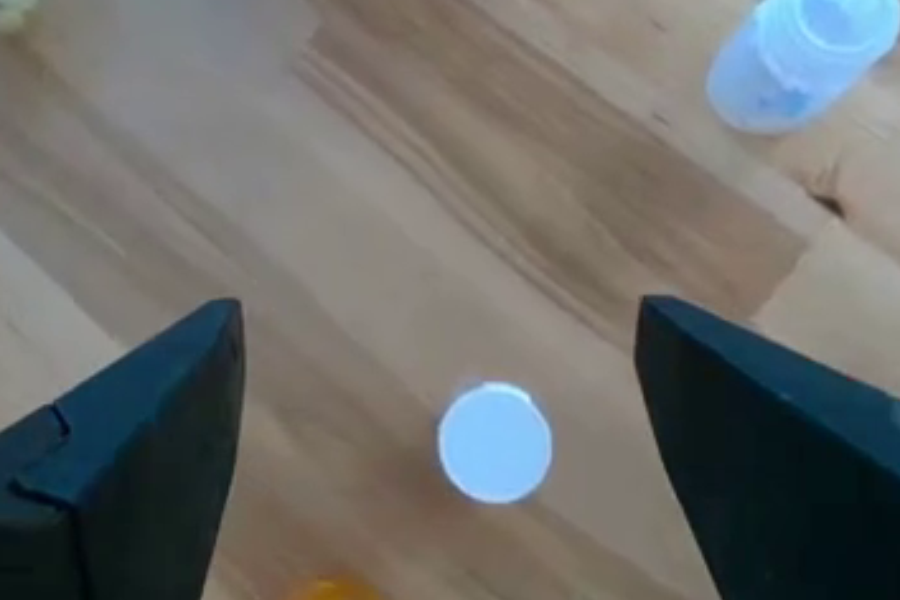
the white cap near x=491, y=430 depth from viewpoint (inches): 7.5
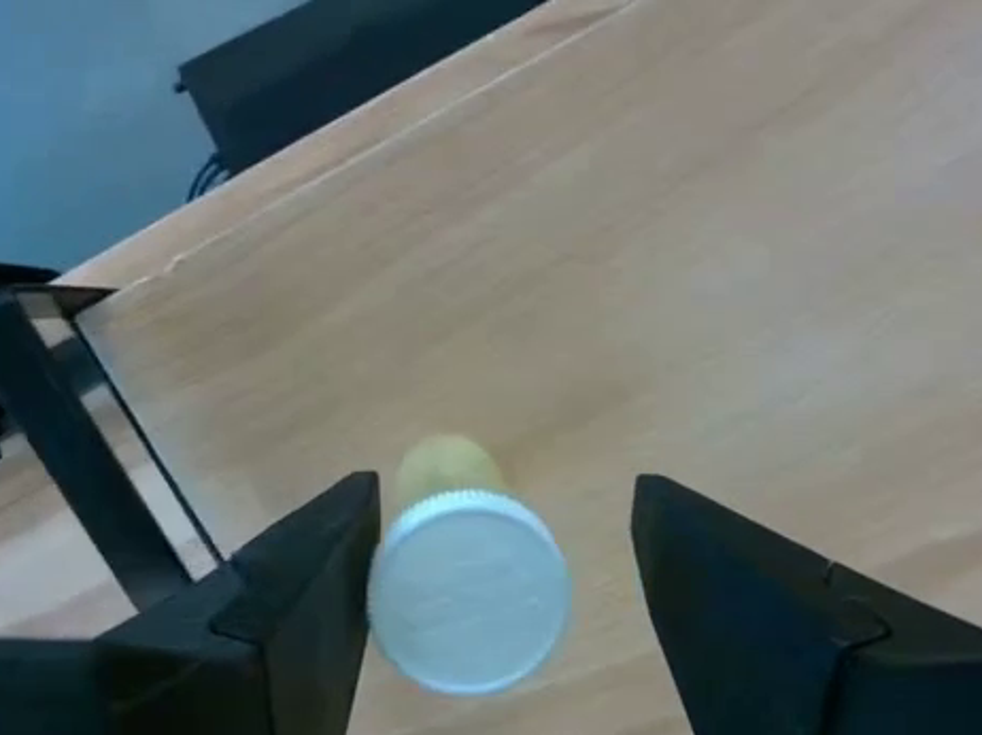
the white cap depth from viewpoint (inches): 3.6
